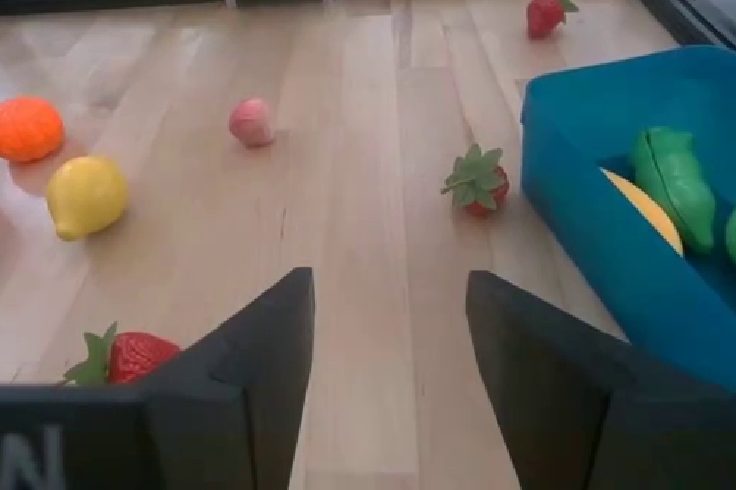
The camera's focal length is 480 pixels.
To center the red strawberry at (x=547, y=8) on the gripper's axis, what sideways and vertical motion is required?
16.7 cm right and 8.6 cm up.
sideways move needed to align with the green pepper at (x=669, y=173)?
It comes to 16.8 cm right.
Does the yellow lemon at (x=85, y=195) lie left or right of the jaws?
Pretty sure it's left.
What is the forward (approach-axis) distance from the jaw tips to the yellow lemon at (x=85, y=195)?
17.2 cm.
Report the distance the red strawberry at (x=547, y=8) lies ahead of the fingertips along the gripper's heading.
I'd say 35.8 cm.
